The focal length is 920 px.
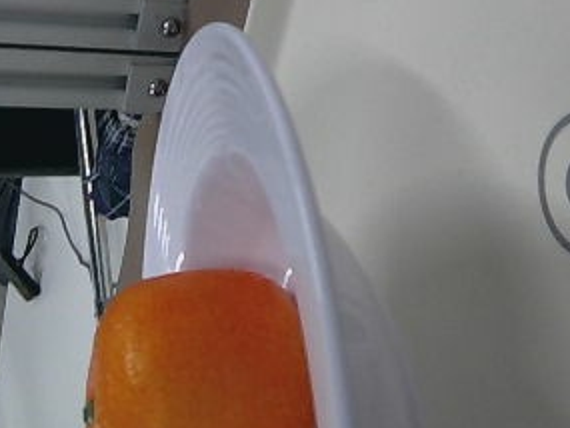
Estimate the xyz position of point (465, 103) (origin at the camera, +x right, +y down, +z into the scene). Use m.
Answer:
(0.050, -0.031, 0.256)

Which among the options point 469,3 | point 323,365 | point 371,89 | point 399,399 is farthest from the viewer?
point 371,89

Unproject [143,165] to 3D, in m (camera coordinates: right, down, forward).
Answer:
(-0.077, -0.027, 0.498)

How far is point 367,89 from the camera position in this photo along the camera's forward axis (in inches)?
11.84

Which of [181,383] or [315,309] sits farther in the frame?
[181,383]

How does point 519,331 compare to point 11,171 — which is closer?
point 519,331

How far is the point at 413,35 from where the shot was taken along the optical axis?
0.277 metres

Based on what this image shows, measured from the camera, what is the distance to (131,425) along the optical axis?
207mm

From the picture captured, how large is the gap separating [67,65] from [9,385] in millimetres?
1034

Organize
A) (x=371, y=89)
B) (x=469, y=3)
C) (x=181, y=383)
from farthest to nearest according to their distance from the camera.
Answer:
(x=371, y=89), (x=469, y=3), (x=181, y=383)

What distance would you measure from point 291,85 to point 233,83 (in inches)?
4.66

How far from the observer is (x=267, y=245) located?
250 mm

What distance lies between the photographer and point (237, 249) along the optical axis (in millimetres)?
268

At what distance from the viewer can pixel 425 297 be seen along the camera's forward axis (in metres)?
0.274

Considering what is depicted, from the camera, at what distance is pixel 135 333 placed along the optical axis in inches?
8.48

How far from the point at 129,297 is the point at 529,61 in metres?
0.116

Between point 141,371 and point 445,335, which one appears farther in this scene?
point 445,335

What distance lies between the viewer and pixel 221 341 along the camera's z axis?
21.2cm

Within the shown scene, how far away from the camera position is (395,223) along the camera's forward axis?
287mm

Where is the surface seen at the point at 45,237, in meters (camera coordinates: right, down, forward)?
(-0.300, 0.028, 1.160)

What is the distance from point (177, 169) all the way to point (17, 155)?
2.010ft

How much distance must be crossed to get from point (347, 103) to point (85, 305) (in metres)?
0.721

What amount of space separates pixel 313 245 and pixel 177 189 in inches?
5.99
